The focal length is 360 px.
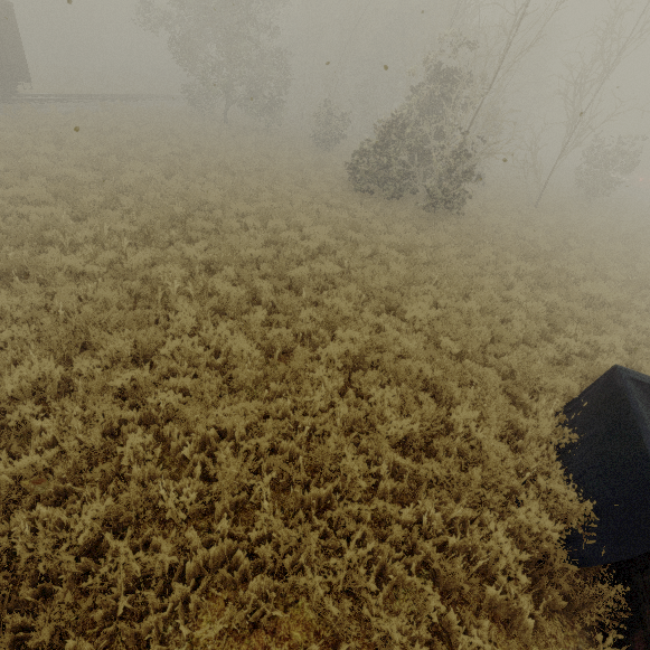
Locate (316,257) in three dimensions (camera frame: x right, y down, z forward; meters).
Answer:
(-0.27, -2.05, 10.86)

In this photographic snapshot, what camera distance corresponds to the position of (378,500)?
4582mm

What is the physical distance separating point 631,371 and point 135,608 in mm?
7349

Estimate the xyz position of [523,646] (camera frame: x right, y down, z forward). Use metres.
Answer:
(2.09, 3.39, 3.76)

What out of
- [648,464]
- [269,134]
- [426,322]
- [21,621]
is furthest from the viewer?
[269,134]

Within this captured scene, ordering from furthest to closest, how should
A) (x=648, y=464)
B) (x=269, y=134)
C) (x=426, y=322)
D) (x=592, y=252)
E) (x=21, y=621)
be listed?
(x=269, y=134) > (x=592, y=252) > (x=426, y=322) > (x=648, y=464) > (x=21, y=621)

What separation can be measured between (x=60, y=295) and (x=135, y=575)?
5.28 metres

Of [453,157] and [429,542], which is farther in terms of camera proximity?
[453,157]

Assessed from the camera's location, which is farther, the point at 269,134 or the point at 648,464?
the point at 269,134

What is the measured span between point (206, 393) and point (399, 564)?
3.32 m

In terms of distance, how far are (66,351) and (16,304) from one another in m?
1.60

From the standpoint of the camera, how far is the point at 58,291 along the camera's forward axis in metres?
7.03

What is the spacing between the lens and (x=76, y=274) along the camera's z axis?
8.28 m

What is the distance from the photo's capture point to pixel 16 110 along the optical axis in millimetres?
19966

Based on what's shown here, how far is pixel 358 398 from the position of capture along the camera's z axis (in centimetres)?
601

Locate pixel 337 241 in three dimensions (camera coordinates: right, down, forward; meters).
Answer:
(0.41, -2.77, 11.75)

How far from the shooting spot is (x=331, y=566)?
3688 millimetres

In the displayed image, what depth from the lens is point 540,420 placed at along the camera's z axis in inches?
229

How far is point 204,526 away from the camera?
4277 mm

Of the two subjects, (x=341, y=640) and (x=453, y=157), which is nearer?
(x=341, y=640)
